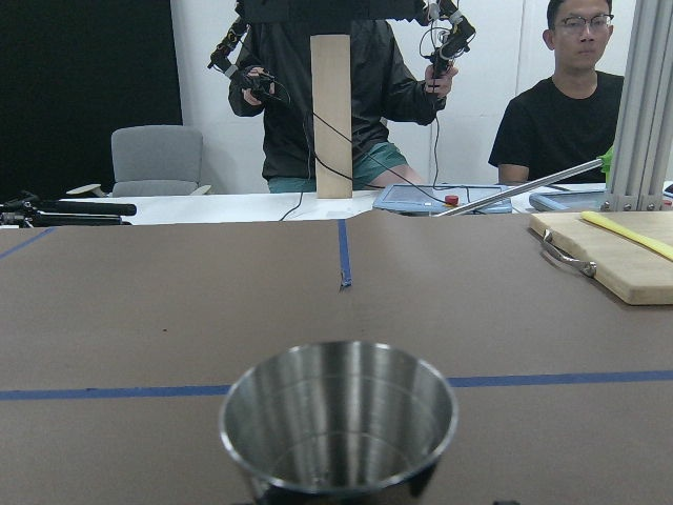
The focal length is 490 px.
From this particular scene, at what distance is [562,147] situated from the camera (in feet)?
5.122

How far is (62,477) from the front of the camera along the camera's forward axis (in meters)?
0.241

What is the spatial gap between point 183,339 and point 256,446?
27.9 centimetres

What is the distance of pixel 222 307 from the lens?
0.422 metres

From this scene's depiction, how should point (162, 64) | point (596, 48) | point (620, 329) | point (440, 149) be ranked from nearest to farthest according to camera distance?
point (620, 329), point (596, 48), point (162, 64), point (440, 149)

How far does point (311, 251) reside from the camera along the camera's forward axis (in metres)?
0.554

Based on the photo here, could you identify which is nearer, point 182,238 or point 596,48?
point 182,238

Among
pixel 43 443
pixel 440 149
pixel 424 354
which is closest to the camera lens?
pixel 43 443

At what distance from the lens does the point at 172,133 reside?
7.220 ft

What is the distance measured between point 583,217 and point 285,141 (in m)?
1.168

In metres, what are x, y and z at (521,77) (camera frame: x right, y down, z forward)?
(0.919, -0.889, 2.442)

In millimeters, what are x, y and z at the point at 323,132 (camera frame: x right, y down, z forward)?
(-35, -311, 1235)

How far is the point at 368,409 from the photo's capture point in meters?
0.122

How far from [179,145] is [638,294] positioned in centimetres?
212.0

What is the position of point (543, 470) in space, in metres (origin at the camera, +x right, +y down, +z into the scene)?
(0.100, 0.104, 0.236)

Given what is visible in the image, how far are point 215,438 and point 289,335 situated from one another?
117 millimetres

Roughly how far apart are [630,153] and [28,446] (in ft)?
2.288

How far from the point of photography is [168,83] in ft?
7.440

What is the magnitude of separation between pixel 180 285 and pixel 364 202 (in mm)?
806

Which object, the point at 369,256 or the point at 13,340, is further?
the point at 369,256

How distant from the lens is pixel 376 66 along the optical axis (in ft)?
5.121

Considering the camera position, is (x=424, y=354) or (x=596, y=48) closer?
(x=424, y=354)

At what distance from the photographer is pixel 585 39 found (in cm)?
144.3
